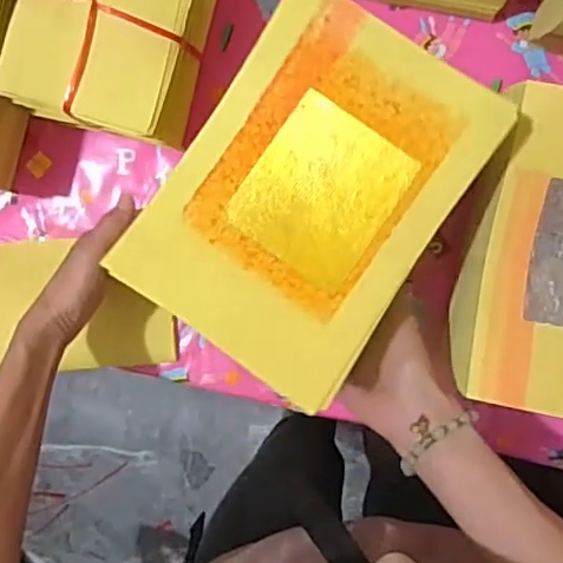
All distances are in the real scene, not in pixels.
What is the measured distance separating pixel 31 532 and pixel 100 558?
149 mm

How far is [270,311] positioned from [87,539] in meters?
1.153

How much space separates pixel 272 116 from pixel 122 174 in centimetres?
23.6

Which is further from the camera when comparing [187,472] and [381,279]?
[187,472]

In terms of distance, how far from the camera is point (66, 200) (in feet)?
2.040

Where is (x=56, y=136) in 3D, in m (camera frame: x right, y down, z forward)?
(-0.207, -0.135, 0.616)

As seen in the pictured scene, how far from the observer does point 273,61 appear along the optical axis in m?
0.423

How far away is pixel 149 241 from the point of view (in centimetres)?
43.2

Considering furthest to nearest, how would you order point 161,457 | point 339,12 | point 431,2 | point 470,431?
point 161,457, point 431,2, point 470,431, point 339,12

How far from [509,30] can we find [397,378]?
332 millimetres

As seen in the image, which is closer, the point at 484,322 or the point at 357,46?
the point at 357,46

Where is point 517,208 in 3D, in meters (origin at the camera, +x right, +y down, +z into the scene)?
(0.170, -0.054, 0.479)

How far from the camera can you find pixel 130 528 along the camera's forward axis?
140.2 cm

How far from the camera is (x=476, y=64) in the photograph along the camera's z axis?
0.590 meters

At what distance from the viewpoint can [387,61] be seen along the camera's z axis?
1.359ft

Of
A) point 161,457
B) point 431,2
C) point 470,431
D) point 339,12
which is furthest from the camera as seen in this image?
point 161,457

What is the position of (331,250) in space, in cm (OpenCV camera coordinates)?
(3.2, -2.1, 43.8)

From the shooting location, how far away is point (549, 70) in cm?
58.7

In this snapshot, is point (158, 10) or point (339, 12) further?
point (158, 10)

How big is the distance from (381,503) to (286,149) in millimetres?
632

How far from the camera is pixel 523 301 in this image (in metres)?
0.485

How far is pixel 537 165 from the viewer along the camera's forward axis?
47.0 cm

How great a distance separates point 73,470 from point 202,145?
111.7cm
